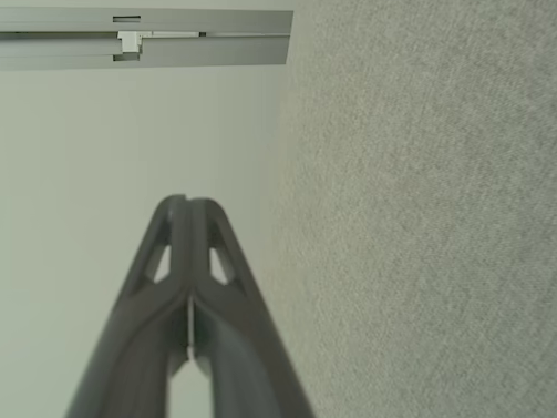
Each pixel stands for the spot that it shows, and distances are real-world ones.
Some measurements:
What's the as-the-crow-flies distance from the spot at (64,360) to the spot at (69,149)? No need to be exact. 310 mm or so.
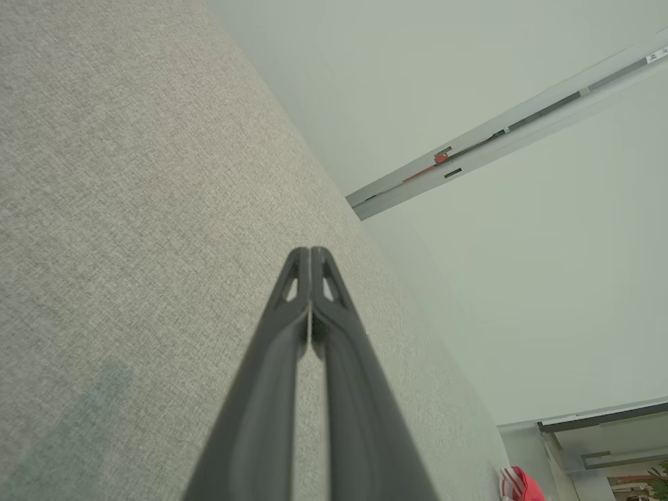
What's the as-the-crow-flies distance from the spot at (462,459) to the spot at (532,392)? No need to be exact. 846 mm or so.
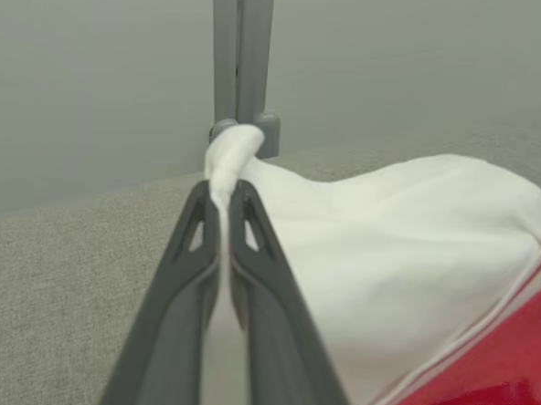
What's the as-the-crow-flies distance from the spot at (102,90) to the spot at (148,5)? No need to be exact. 112 mm or so.
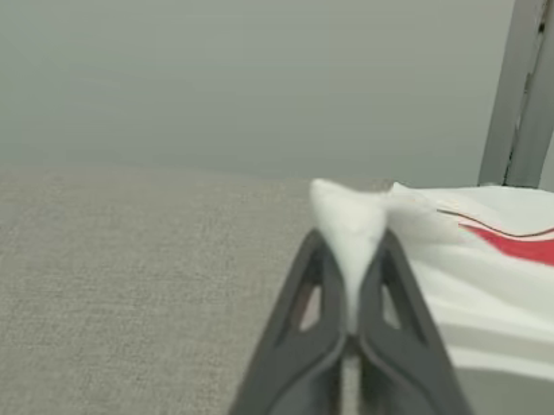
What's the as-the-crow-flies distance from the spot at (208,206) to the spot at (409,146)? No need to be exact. 387 mm or so.
